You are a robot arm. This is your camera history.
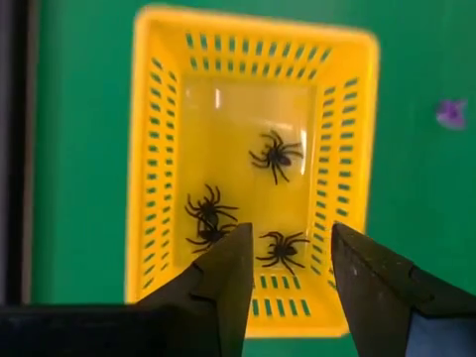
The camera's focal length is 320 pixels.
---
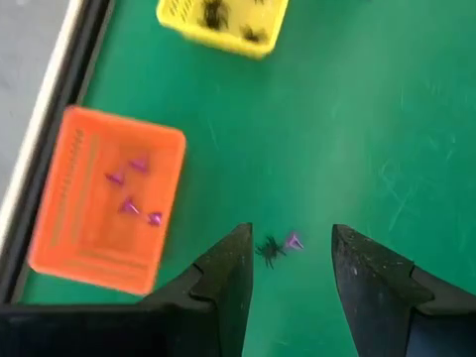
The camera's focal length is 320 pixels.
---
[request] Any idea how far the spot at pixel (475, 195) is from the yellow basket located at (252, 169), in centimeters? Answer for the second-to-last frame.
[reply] It comes to 16.2 cm.
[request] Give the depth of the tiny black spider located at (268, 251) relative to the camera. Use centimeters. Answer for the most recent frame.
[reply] I'd estimate 34.5 cm.
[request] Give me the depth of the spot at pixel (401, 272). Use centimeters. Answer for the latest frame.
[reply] It's 6.8 cm away.
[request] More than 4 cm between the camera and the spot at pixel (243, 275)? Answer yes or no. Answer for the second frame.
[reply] Yes
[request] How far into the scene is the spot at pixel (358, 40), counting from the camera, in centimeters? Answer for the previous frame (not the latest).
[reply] 14.9 cm or so.
